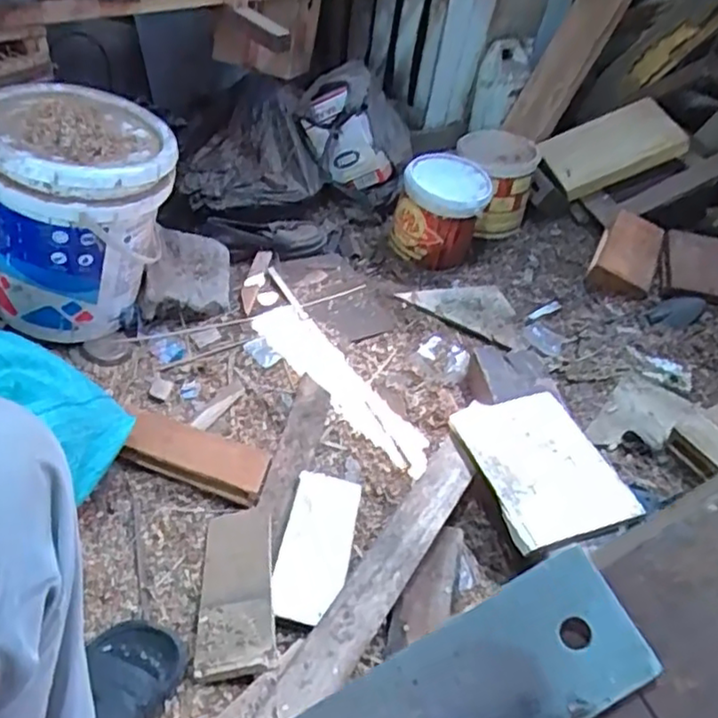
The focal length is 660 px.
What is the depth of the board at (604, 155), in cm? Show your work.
Edge pixels: (551, 173), (675, 122)
Physical size ≈ 31.8 cm
Size in the image = sqrt((675 - 551)^2 + (173 - 122)^2) = 134 px
Distance = focal length * physical size / size in the image = 660 * 31.8 / 134 = 156.6 cm
